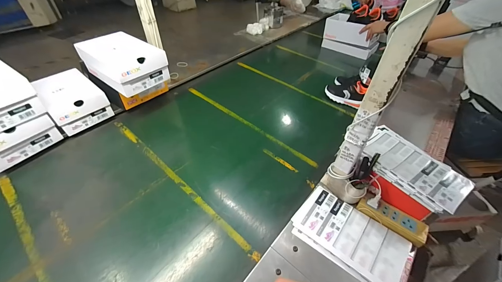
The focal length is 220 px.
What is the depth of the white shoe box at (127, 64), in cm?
81.4
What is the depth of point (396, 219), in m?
0.537
